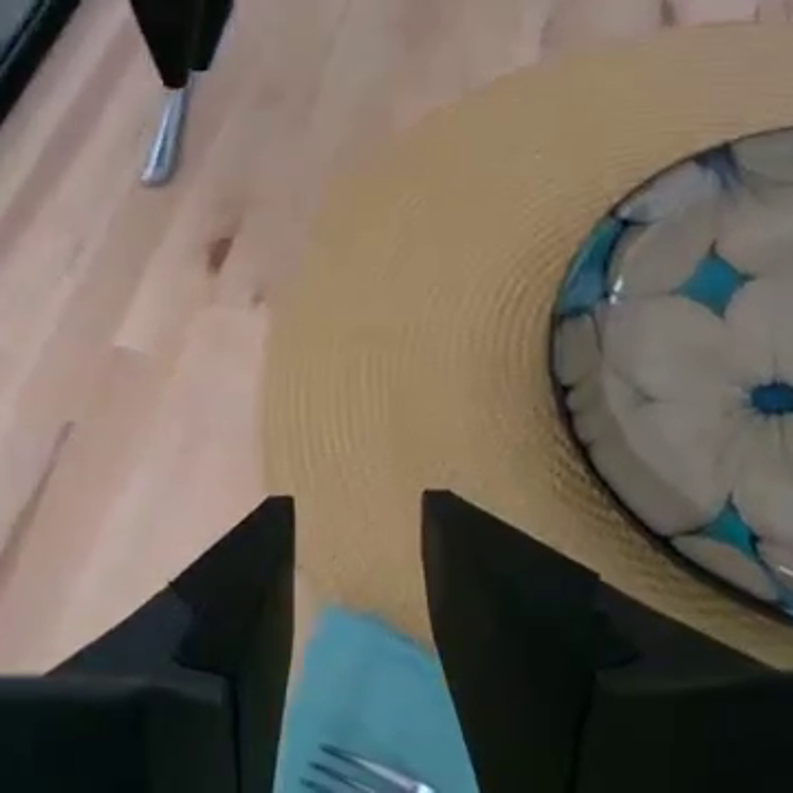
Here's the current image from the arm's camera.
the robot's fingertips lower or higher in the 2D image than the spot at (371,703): higher
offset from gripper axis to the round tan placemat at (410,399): 4 cm right, 5 cm down
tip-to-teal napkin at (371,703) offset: 2 cm right, 14 cm down, 11 cm forward
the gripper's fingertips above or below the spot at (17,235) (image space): below
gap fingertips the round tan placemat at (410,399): 22 cm
